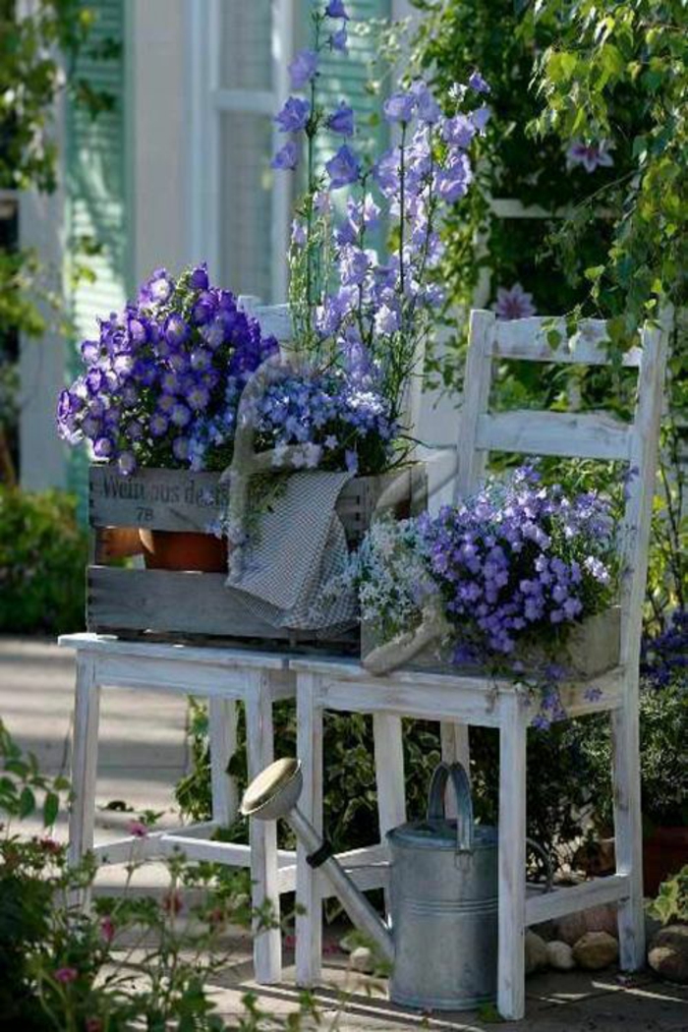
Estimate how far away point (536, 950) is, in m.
10.273
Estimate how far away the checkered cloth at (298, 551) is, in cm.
993.7
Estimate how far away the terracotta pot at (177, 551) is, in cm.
1030.5
